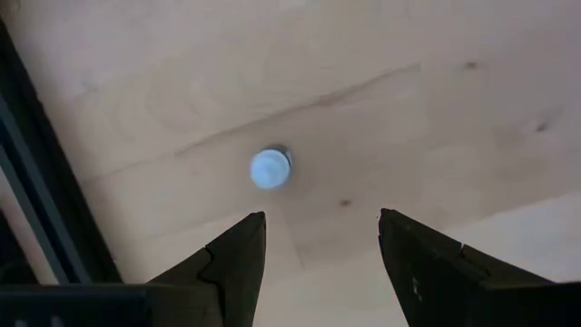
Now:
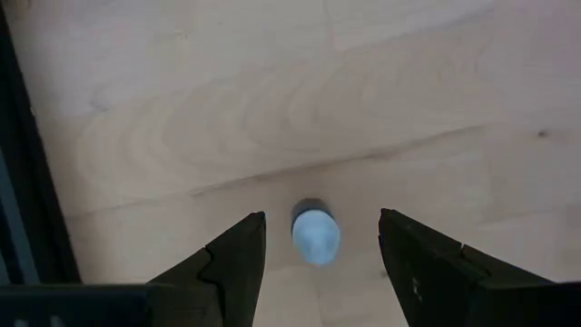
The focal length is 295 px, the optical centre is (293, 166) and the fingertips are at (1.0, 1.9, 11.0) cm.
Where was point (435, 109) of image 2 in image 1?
[372, 53]
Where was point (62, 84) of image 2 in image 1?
[57, 72]
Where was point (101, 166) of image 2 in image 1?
[100, 137]
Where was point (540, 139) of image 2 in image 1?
[468, 71]
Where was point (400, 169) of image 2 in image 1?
[348, 110]
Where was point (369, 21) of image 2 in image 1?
out of view
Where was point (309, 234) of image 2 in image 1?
[259, 166]
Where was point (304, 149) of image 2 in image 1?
[262, 103]
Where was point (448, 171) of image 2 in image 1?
[390, 107]
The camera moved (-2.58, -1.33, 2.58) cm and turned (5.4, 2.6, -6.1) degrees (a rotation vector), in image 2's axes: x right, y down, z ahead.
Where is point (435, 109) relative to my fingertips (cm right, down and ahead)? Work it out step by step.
Same point in image 1: (372, 53)
Lens distortion: small
With the camera's turn undone = (372, 53) rotated by (-5.4, -2.6, 6.1) degrees = (365, 93)
Disparity in x = 365 - 435 = -70 px
Pixels from centre = 365 - 293 = 72 px
Depth = (focal length × move right - pixels from centre × move ahead) / disparity = (295 × (-2.58) - 72 × 2.58) / (-70) = (-761.1 - 185.76) / (-70) = -946.86 / (-70) = 13.5 cm
Right of the camera = (x - centre x) × depth / focal length = (435 - 293) × 13.5 / 295 = 6.5 cm
Down from the camera = (y - centre y) × depth / focal length = (109 - 166) × 13.5 / 295 = -2.6 cm
From the fingertips = (right, down, depth) - fingertips = (6.5, -2.6, 13.5) - (1.0, 1.9, 11.0) = (5.5, -4.5, 2.5) cm
If I closed now, would that point be between the fingertips? no
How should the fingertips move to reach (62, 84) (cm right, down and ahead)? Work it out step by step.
Same point in image 1: (57, 72)
Lens distortion: small
With the camera's turn undone = (57, 72) rotated by (-5.4, -2.6, 6.1) degrees = (52, 74)
Disparity in x = 52 - 62 = -10 px
Pixels from centre = 52 - 293 = -241 px
Depth = (focal length × move right - pixels from centre × move ahead) / disparity = (295 × (-2.58) - (-241) × 2.58) / (-10) = (-761.1 - (-621.78)) / (-10) = -139.32 / (-10) = 13.9 cm
Right of the camera = (x - centre x) × depth / focal length = (62 - 293) × 13.9 / 295 = -10.9 cm
Down from the camera = (y - centre y) × depth / focal length = (84 - 166) × 13.9 / 295 = -3.9 cm
From the fingertips = (right, down, depth) - fingertips = (-10.9, -3.9, 13.9) - (1.0, 1.9, 11.0) = (-11.9, -5.8, 2.9) cm
If I closed now, would that point be between the fingertips? no
